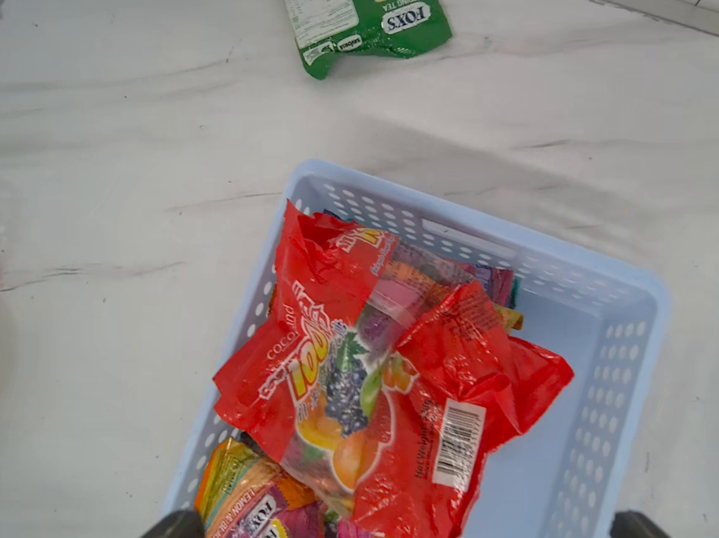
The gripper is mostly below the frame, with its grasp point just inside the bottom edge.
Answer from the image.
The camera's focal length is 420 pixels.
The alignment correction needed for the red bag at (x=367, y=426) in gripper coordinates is 22 millimeters left and 70 millimeters down.
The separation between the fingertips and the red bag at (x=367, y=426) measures 130 millimeters.
